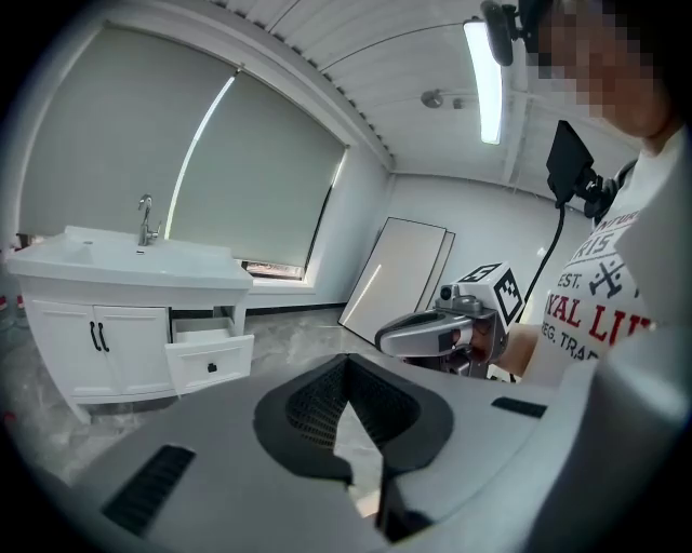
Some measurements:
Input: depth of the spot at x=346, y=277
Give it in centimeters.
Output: approx. 299.0 cm
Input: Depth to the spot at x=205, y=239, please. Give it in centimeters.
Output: approx. 138.7 cm
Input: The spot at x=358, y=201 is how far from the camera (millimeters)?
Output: approx. 2545 mm
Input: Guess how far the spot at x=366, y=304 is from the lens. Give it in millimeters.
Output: approx. 2331 mm
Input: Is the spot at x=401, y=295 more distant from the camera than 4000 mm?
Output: no
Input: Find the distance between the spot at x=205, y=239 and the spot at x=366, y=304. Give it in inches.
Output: approx. 84.5 in
